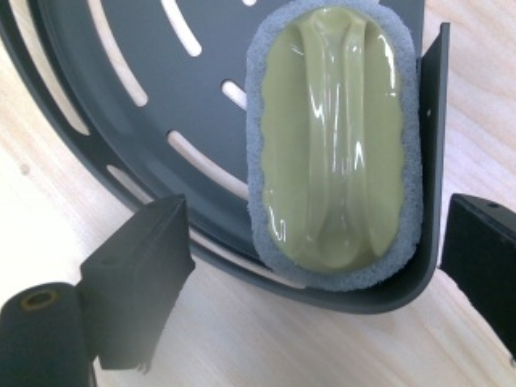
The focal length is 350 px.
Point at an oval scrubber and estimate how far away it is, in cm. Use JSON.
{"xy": [334, 153], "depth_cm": 13.5}
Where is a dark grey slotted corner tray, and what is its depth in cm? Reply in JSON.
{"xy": [189, 108], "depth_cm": 19.1}
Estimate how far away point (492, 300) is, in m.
0.080
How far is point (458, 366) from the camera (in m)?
0.180
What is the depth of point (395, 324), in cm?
18.3
